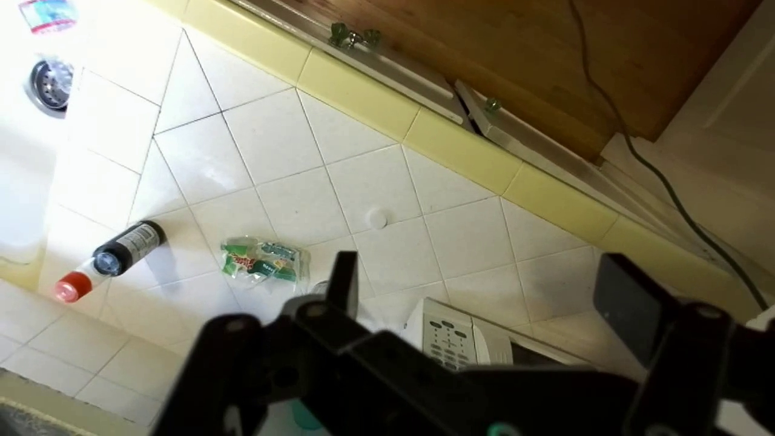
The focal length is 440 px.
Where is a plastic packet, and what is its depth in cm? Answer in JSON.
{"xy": [259, 261], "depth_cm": 65.7}
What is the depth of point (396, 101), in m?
0.57
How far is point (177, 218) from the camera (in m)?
0.66
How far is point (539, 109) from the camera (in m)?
1.43
